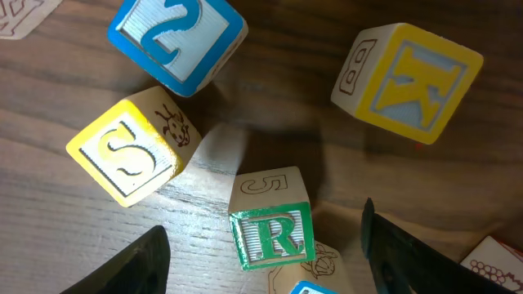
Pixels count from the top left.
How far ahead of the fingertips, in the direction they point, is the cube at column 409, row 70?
0.9 centimetres

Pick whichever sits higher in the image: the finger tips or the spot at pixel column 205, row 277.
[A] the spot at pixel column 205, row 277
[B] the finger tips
[B] the finger tips

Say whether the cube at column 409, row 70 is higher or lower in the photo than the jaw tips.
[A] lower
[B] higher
[B] higher

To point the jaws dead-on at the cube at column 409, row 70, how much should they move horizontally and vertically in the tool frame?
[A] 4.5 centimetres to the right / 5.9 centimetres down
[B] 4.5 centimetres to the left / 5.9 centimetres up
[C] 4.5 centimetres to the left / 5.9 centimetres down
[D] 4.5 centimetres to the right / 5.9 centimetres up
[D] 4.5 centimetres to the right / 5.9 centimetres up

